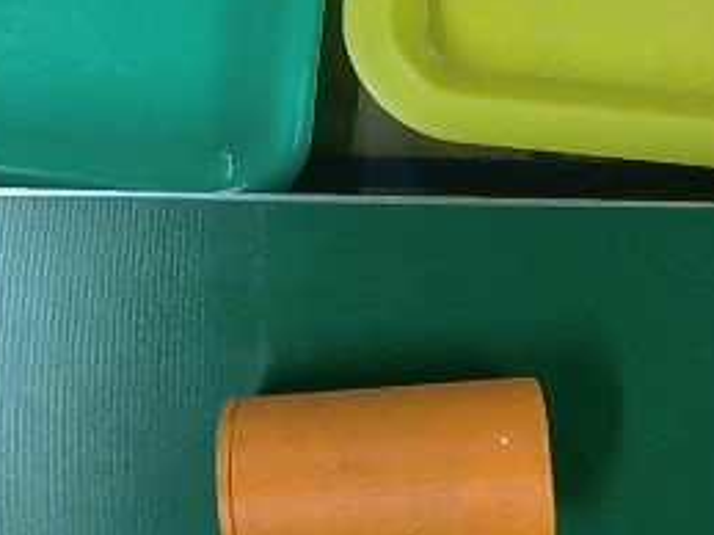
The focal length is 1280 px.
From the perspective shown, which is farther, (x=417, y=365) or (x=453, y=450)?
(x=417, y=365)

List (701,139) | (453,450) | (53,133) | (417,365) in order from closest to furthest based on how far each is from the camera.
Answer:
(453,450) < (417,365) < (701,139) < (53,133)

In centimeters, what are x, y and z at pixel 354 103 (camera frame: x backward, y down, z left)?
(-40.7, -5.2, 0.1)

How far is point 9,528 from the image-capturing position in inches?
13.81

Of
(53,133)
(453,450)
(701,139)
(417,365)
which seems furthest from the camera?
(53,133)

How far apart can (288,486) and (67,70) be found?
0.17 meters

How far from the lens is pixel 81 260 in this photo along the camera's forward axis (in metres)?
0.35

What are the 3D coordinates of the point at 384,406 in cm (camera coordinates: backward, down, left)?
(-31.8, 3.5, -0.7)

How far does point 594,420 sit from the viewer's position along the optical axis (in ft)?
1.12

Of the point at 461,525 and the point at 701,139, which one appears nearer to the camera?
the point at 461,525

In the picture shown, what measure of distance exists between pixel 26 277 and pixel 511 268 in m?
0.13

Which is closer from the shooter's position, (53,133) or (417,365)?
(417,365)

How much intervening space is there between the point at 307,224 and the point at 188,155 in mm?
78

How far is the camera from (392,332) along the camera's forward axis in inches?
13.51

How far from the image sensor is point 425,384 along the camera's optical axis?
12.92 inches

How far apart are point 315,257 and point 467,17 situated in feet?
0.35

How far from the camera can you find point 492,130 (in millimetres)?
377

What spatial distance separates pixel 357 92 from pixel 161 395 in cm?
12.0

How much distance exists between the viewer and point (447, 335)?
0.34 meters

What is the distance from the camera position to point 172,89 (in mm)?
408

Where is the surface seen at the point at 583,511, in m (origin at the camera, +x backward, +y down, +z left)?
(-0.342, 0.066, -0.061)

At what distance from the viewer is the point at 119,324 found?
0.35 metres

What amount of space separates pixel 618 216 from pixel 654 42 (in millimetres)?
88
